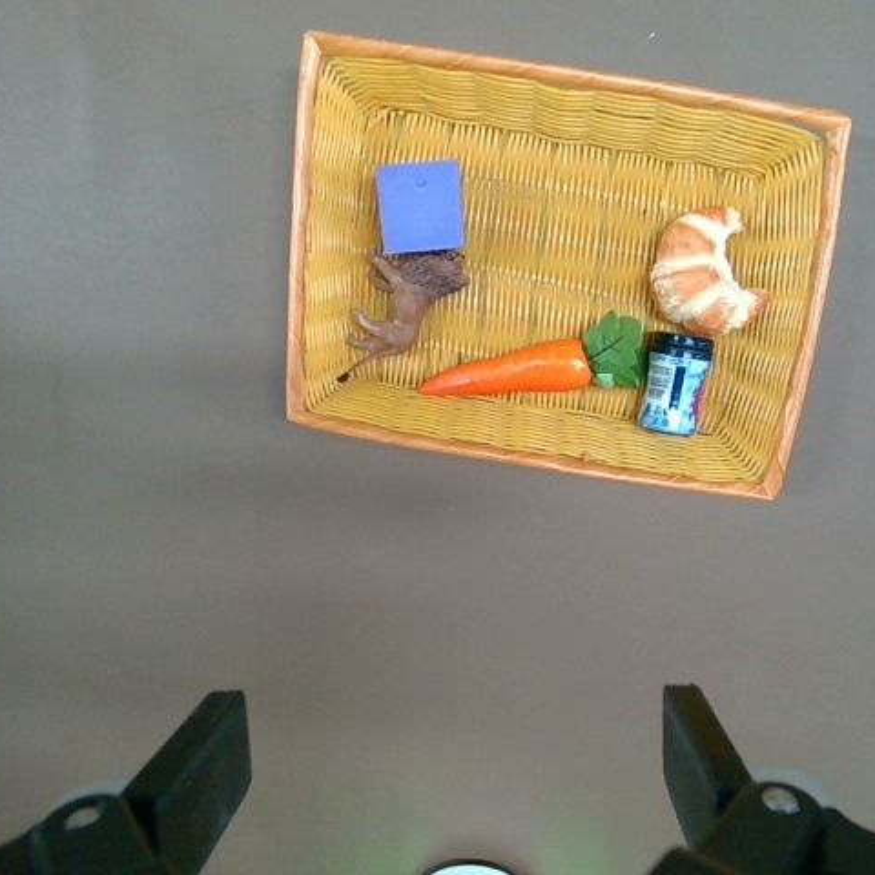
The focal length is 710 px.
claw tip to the small dark can distance ... 0.428 meters
